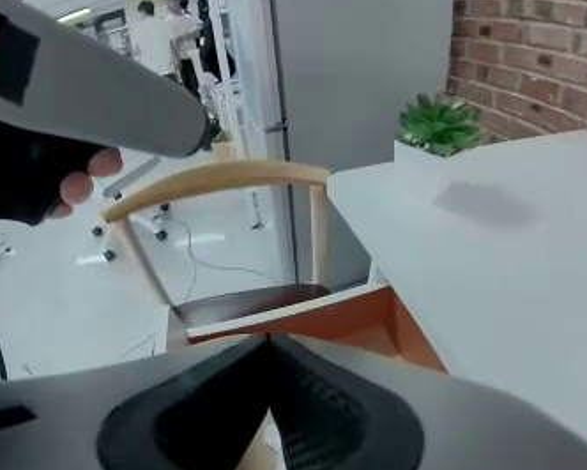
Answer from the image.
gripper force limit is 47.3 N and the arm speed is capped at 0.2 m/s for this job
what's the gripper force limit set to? 47.3 N
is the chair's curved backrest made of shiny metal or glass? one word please neither
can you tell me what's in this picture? a gripper's dark fingers point toward a wooden-backed chair and a white table, with a brick wall at the side and people in the background.
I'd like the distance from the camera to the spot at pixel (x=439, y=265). Roughly 0.175 m.
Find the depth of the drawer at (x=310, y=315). The camera is 0.339 m from the drawer at (x=310, y=315).
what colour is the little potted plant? the plant is green.
